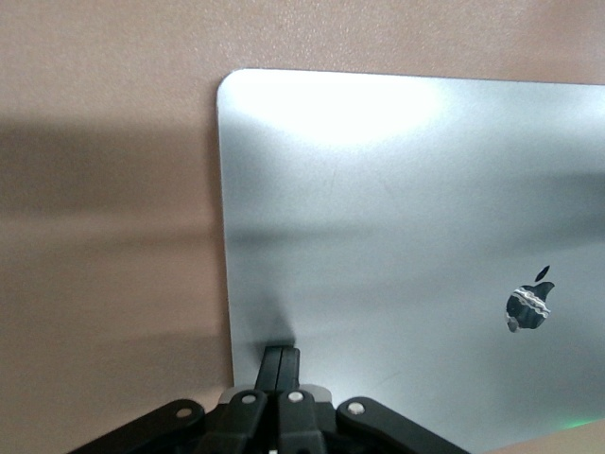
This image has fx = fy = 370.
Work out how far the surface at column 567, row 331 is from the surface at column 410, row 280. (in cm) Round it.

The straight-line distance between the surface at column 567, row 331 and the surface at column 410, row 280 is 12 cm.

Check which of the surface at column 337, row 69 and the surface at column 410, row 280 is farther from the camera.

Looking at the surface at column 337, row 69 and the surface at column 410, row 280, the one further back is the surface at column 410, row 280.

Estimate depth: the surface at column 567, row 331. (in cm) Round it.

The z-distance from the camera to the surface at column 567, row 331 is 22 cm.

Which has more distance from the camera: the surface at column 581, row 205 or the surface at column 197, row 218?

Checking the surface at column 197, row 218 against the surface at column 581, row 205, the farther from the camera turns out to be the surface at column 581, row 205.

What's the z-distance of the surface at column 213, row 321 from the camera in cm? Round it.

The camera depth at the surface at column 213, row 321 is 16 cm.

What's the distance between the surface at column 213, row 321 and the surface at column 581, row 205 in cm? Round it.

As the crow flies, the surface at column 213, row 321 to the surface at column 581, row 205 is 19 cm.

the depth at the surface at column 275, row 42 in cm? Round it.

From the viewpoint of this photo, the surface at column 275, row 42 is 13 cm away.

